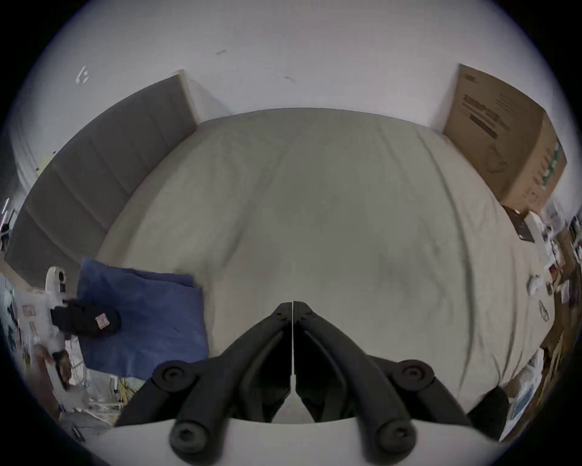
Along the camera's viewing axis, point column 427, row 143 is 51.7 centimeters out.
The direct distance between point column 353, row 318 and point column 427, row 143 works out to 76.6 centimeters.
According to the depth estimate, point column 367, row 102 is 67.1 centimeters from the camera.
